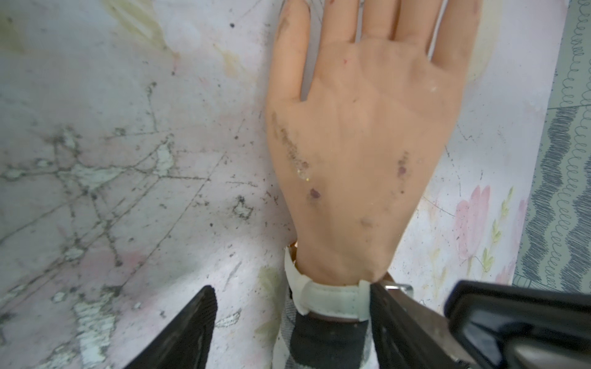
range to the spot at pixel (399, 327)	0.07 m.
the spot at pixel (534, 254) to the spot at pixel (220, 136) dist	0.72 m.
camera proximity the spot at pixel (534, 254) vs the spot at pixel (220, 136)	The spot at pixel (220, 136).
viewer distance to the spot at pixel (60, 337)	0.09 m.
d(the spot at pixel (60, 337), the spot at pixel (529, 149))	0.59 m.
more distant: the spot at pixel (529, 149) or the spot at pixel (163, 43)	The spot at pixel (529, 149).
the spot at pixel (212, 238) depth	0.11 m.
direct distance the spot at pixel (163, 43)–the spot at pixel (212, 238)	0.09 m.
